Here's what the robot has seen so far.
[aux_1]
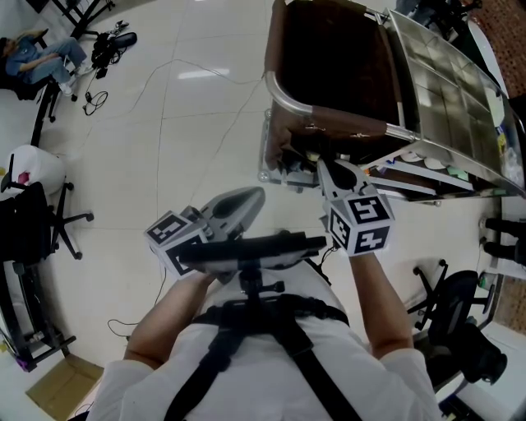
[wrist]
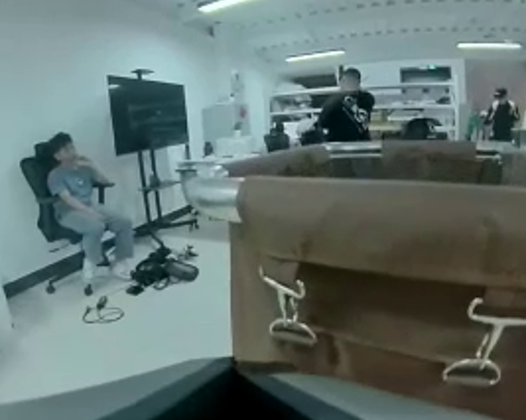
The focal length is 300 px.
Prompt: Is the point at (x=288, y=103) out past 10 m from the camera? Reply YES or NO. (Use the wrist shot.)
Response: NO

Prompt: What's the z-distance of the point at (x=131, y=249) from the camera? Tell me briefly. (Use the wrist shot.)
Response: Close to 2.61 m.

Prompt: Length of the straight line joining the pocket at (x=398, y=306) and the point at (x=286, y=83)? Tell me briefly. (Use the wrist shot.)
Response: I'd say 5.30 m.

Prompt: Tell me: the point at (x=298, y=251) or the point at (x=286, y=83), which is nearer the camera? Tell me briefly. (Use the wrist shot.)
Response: Looks like the point at (x=298, y=251).

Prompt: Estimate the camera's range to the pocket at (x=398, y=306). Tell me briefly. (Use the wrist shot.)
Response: Close to 0.15 m.

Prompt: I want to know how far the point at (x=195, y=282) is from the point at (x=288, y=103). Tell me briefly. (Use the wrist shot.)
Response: Around 3.47 m, point to point.

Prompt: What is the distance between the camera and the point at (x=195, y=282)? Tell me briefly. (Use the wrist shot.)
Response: About 2.47 m.

